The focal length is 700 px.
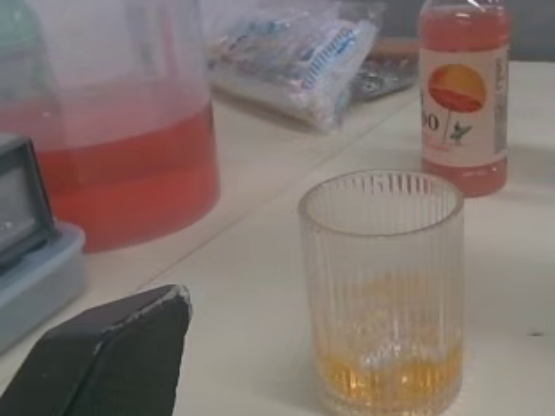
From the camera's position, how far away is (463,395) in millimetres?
310

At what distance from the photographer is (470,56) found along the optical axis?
0.452m

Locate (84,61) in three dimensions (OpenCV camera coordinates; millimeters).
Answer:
(-113, -87, 434)

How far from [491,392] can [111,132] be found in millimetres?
279

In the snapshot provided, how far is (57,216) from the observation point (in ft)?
1.526

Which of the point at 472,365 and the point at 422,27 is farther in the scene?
the point at 422,27

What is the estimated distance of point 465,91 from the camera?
1.514ft

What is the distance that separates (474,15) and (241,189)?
0.217 m

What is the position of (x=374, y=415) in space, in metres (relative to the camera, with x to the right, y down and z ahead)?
(0.042, 0.089, 0.296)

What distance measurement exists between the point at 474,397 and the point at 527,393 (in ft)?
0.080

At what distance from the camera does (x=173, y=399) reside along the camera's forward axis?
91 millimetres

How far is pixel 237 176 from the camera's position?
0.573m

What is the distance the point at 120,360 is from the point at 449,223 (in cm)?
20.8

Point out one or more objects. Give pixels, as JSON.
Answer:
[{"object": "glass", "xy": [381, 297]}]

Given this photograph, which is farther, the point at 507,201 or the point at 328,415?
the point at 507,201

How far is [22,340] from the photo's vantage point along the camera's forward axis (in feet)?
1.284

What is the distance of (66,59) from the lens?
431mm

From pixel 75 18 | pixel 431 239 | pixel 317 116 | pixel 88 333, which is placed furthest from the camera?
pixel 317 116
